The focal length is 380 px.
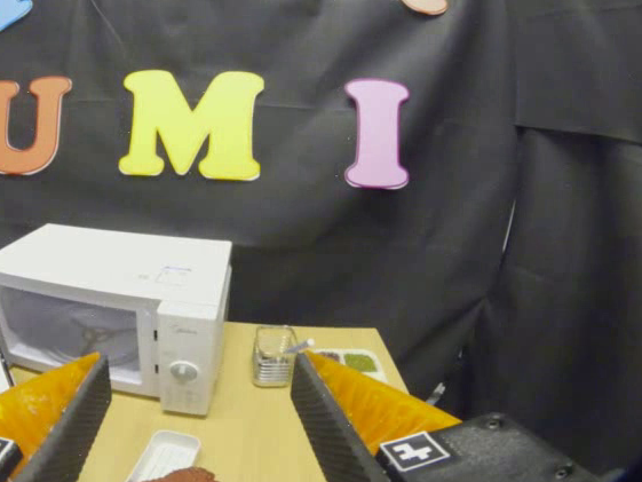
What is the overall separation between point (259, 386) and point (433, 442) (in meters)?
0.63

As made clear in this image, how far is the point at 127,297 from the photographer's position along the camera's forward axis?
1.440ft

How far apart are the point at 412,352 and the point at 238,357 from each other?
612 millimetres

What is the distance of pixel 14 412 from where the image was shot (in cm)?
7.0

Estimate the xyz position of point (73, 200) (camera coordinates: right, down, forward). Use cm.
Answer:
(-64.1, -11.7, 78.8)

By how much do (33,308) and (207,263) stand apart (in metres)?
0.40

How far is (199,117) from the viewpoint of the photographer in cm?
82.8

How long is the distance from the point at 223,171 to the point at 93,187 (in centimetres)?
35.1

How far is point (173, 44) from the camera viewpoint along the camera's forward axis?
29.26 inches

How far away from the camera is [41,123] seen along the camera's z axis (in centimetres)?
69.5

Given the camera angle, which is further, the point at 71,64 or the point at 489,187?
the point at 489,187

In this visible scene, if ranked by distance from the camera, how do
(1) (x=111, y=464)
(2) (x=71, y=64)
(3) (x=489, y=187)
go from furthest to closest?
(3) (x=489, y=187), (2) (x=71, y=64), (1) (x=111, y=464)

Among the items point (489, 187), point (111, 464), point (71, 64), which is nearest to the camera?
point (111, 464)

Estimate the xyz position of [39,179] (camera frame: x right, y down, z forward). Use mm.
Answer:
(-742, -188, 745)

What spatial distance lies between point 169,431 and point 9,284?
1.243ft

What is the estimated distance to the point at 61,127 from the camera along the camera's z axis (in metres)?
0.72

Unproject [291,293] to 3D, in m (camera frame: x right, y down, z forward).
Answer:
(-0.076, 0.162, 0.981)

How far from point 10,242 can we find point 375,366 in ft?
3.46

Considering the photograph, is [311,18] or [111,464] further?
[311,18]

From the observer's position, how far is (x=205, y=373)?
476 mm

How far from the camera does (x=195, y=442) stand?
44.6cm

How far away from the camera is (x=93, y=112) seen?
72.9 centimetres

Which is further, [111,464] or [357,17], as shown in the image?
[357,17]
